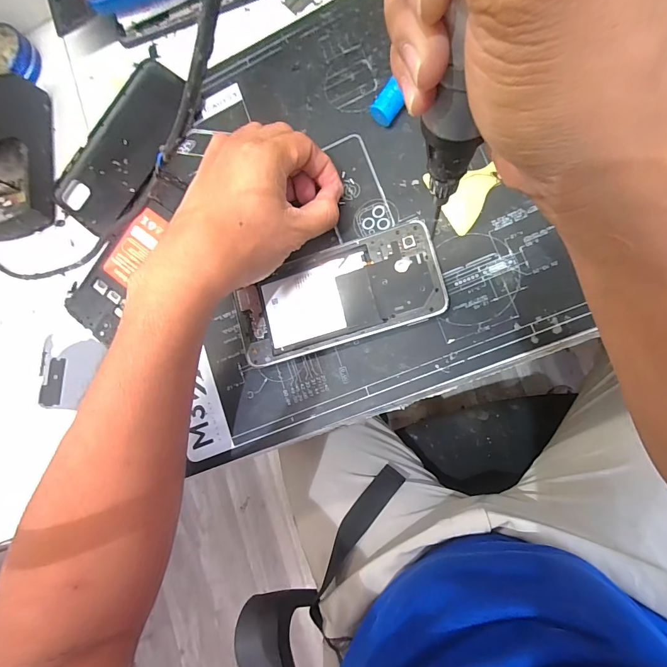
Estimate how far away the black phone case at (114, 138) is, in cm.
34.2
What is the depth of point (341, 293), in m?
0.287
